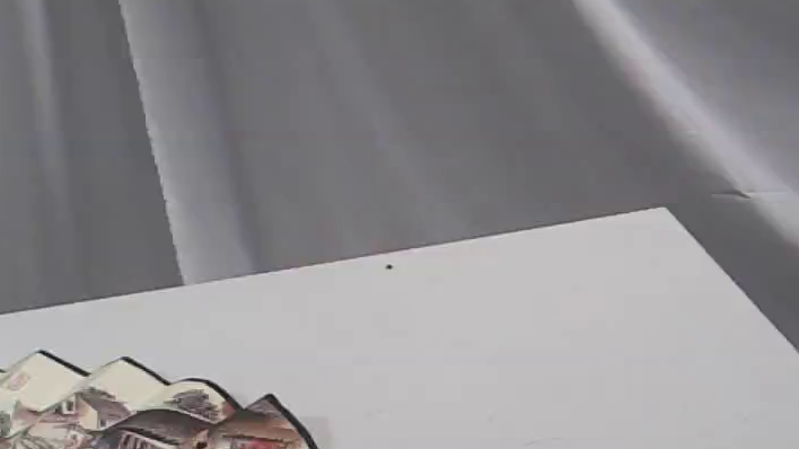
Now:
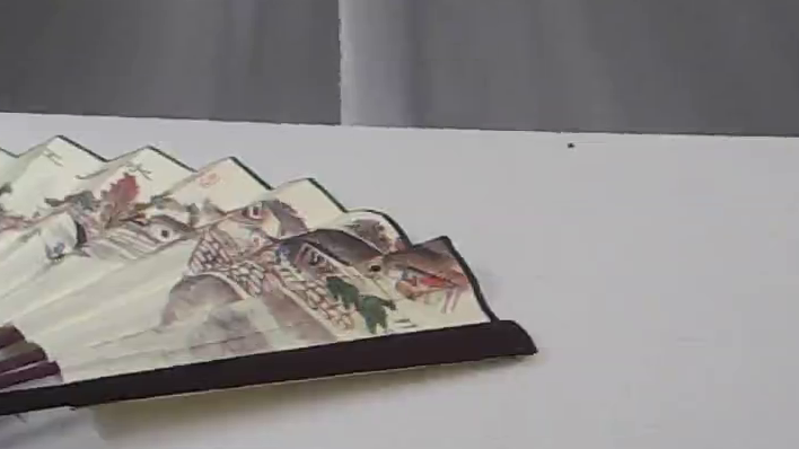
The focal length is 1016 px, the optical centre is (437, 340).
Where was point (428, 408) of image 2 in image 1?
out of view
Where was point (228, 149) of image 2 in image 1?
[37, 342]
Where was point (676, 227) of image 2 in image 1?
[502, 331]
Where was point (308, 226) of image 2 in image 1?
[129, 409]
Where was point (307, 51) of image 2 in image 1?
[131, 205]
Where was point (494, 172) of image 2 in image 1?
[317, 309]
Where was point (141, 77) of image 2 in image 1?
out of view
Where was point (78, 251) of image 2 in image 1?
out of view
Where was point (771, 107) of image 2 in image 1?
[592, 175]
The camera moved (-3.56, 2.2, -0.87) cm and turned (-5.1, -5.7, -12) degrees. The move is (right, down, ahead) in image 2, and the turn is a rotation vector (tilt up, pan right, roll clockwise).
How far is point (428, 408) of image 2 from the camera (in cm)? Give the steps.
Match in image 1: out of view, so can't triangulate
Depth ≈ 42.9 cm
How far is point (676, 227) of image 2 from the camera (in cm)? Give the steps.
Match in image 1: (502, 331)
Lens distortion: small
With the camera's turn undone = (502, 331) rotated by (5.1, 5.7, 12) degrees = (614, 265)
Shift in x = 614 − 676 = -62 px
Pixels from centre = 614 − 437 = 177 px
Depth = (focal length × move right − pixels from centre × move ahead) ÷ shift = (1016 × (-3.56) − 177 × (-0.87)) ÷ (-62) = (-3616.96 − (-153.99)) ÷ (-62) = -3462.97 ÷ (-62) = 55.9 cm
